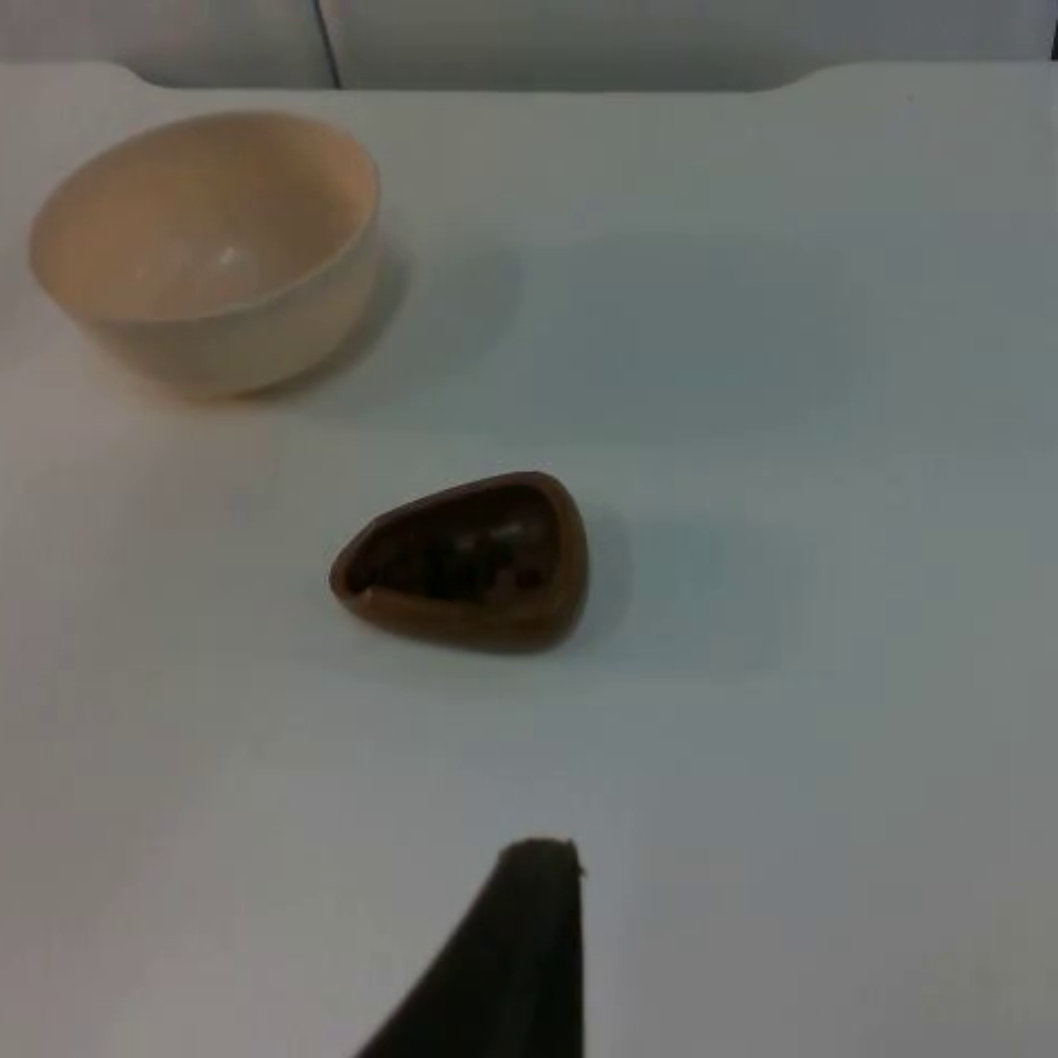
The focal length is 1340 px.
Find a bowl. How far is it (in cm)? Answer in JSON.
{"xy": [210, 243], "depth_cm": 62.6}
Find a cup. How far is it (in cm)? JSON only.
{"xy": [463, 563], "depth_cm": 49.8}
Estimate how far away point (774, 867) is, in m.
0.422
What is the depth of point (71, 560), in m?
0.532
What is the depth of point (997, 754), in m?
0.443
